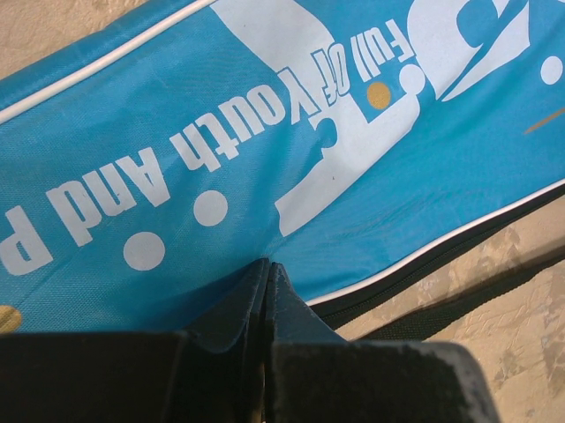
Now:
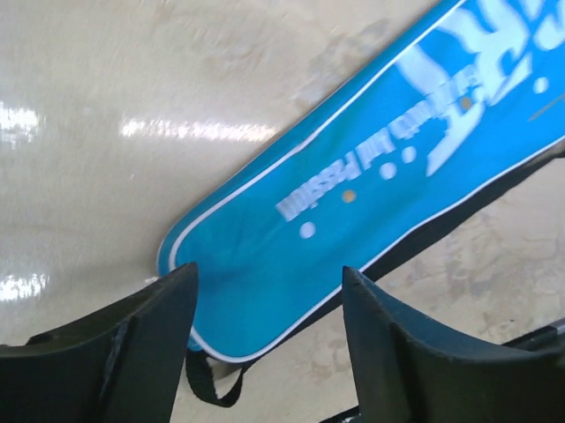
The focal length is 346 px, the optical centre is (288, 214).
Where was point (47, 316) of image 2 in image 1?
out of view
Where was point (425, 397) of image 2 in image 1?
on the gripper
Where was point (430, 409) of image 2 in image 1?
on the gripper
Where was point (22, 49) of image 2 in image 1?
out of view
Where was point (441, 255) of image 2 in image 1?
[537, 341]
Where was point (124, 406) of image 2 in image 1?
on the gripper
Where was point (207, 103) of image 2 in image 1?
hidden
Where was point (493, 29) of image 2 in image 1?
out of view
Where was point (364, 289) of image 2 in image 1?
on the gripper
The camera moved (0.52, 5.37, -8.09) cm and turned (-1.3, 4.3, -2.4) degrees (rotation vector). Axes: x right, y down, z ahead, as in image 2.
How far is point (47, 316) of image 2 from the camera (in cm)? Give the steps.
Match in image 1: out of view, so can't triangulate
Depth by eye ≈ 19.2 cm
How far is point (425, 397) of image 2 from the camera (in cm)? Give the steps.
Match in image 1: it moves with the camera, so can't triangulate
Depth by eye ≈ 6.1 cm
